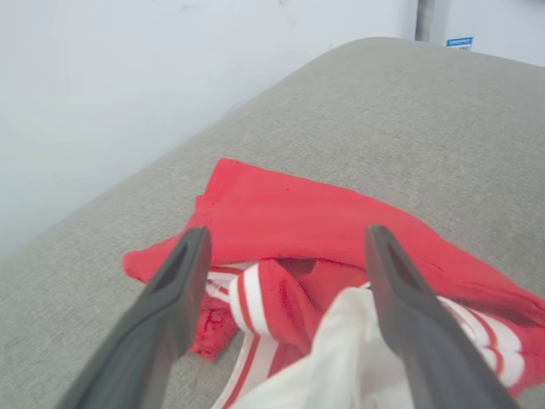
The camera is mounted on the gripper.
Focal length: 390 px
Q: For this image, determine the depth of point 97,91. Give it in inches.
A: 20.9 inches.
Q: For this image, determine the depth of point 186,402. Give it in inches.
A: 8.7 inches.
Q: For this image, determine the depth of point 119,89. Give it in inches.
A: 21.7 inches.
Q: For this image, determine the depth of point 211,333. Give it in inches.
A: 9.6 inches.
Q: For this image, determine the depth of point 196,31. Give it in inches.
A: 23.5 inches.
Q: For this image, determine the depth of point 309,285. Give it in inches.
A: 7.0 inches.
